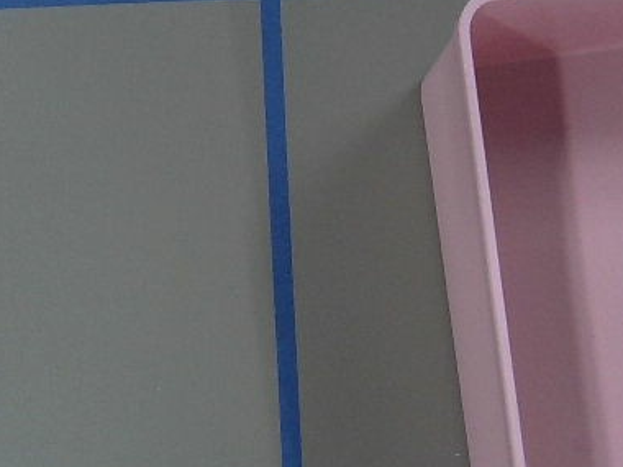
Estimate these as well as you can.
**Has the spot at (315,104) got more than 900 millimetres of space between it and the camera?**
No

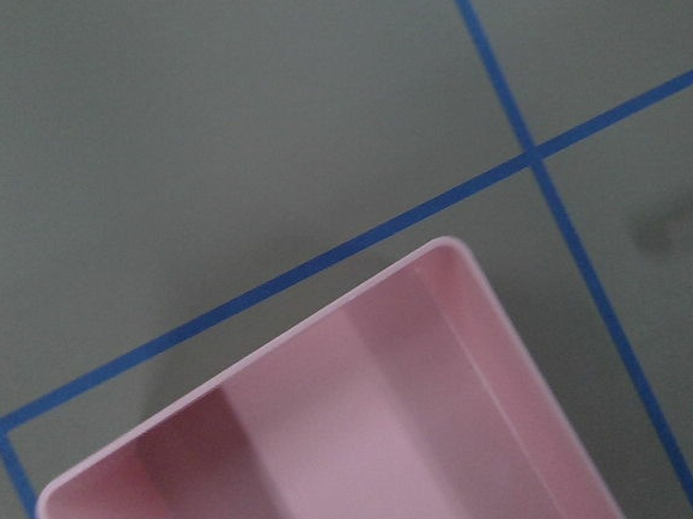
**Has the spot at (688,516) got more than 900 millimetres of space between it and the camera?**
No

